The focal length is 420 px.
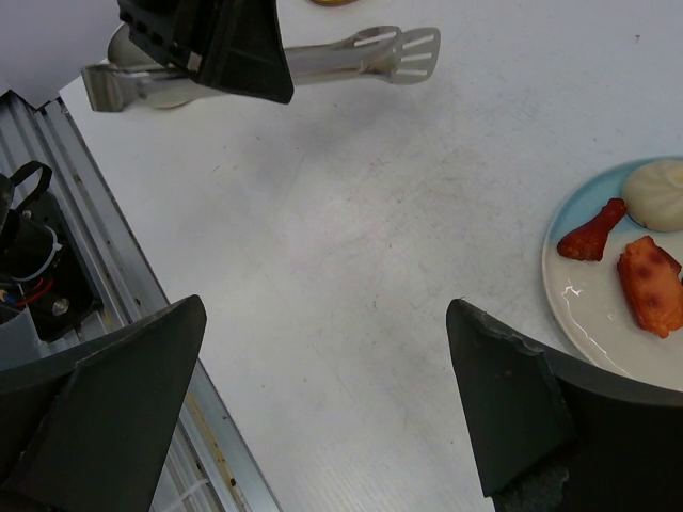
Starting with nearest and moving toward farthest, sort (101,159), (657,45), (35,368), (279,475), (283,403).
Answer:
(35,368) → (279,475) → (283,403) → (657,45) → (101,159)

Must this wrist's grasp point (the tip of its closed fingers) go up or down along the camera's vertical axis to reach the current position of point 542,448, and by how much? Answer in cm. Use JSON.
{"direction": "down", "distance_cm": 2.0}

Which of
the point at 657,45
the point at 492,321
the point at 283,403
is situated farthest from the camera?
the point at 657,45

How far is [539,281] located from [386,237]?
135mm

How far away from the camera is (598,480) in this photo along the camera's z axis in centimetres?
6.5

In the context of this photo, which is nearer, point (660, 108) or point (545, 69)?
point (660, 108)

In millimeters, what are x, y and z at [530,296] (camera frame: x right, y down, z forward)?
(154, 27, 338)

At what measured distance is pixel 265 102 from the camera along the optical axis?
495 millimetres

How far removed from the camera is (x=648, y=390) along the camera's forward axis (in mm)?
72

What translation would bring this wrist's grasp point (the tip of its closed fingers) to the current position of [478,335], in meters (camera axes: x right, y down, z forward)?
(0.045, 0.004, -0.032)

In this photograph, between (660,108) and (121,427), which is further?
(660,108)

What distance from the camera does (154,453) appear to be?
11.2cm

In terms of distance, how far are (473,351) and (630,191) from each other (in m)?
0.288

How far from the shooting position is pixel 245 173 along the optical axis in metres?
0.458

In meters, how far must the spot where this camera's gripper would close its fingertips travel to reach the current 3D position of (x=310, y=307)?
0.231

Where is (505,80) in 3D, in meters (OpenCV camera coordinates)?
(0.169, -0.188, 0.429)

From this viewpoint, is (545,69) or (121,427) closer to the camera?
(121,427)

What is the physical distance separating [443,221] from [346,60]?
0.526ft

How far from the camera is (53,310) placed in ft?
1.433

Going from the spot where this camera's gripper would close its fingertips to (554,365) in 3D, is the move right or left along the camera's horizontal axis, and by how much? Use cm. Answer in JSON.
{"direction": "right", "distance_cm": 5.1}

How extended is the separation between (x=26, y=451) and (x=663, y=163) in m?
0.409

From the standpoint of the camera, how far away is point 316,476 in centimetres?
32.1

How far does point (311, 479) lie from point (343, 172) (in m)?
0.283

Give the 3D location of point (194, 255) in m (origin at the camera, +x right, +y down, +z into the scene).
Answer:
(-0.152, -0.007, 0.430)

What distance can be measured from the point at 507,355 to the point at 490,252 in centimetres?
27.9

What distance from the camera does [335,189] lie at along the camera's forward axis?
42.3cm

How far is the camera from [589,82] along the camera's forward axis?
1.327 ft
